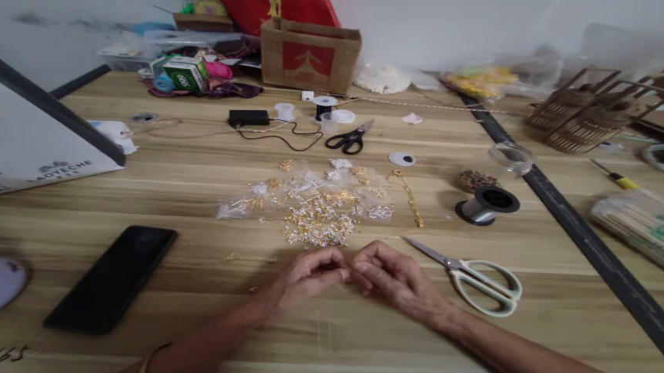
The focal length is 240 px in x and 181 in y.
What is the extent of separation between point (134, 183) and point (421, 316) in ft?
1.71

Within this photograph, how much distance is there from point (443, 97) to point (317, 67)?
16.36 inches

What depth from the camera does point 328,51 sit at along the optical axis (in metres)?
0.61

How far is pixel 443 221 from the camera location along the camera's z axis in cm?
42.3

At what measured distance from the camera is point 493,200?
0.39 meters

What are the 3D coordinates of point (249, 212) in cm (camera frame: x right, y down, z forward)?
(-13.9, 5.7, 40.2)

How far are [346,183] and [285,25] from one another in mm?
657

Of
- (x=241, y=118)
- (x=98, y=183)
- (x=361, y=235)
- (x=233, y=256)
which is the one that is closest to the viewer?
(x=233, y=256)

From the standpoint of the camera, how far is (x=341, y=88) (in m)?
0.71

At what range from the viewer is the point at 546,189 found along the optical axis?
506 mm

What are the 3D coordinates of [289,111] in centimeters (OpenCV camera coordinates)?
(-10.7, -25.1, 59.7)

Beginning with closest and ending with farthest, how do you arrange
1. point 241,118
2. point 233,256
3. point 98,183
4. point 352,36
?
1. point 233,256
2. point 98,183
3. point 241,118
4. point 352,36

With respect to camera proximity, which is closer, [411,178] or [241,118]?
[411,178]

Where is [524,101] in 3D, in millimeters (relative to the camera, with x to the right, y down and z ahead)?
(618, -363, 796)

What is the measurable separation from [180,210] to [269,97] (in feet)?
1.61

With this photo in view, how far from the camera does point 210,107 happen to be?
2.060ft

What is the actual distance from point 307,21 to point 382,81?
0.30 metres

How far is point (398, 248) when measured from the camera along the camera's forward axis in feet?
1.24

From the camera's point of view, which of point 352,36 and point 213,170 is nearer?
point 213,170

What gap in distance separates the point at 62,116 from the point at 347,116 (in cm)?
54.6

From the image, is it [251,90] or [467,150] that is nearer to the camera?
[467,150]

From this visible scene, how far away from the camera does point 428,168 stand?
52.3 centimetres

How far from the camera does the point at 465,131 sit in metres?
0.64
